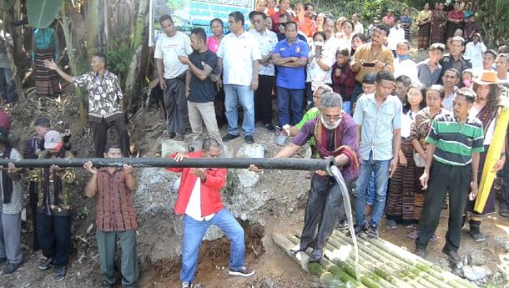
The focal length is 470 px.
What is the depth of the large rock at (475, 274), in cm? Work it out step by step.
Edge pixels: (462, 273), (486, 273)
True size ≈ 24.6 cm
Size in the image = 486 - 462 = 24 px
Distance = focal length × true size / size in the image = 470 × 24.6 / 24 = 481.8 cm
